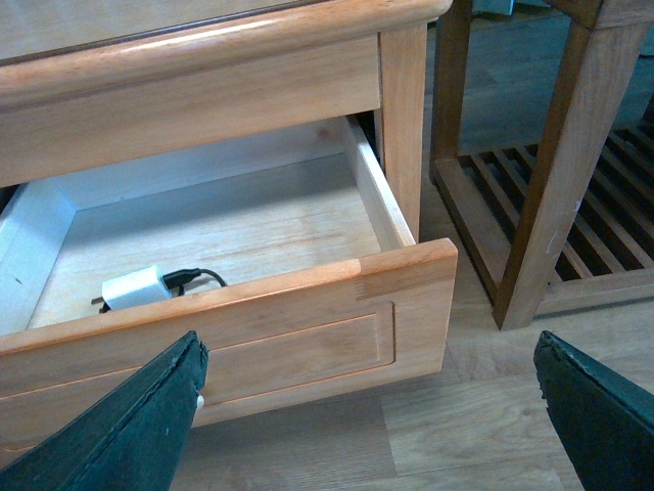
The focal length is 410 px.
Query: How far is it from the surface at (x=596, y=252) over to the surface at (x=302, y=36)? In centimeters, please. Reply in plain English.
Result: Approximately 59.7cm.
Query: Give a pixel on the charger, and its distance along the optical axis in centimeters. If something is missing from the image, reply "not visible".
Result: (x=137, y=287), 34.9cm
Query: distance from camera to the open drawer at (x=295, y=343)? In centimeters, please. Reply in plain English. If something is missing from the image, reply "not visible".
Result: The depth is 26.2cm.
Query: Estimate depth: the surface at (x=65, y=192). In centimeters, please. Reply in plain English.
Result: The camera is 47.8cm from the surface at (x=65, y=192).
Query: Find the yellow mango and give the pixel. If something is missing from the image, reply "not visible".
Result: not visible
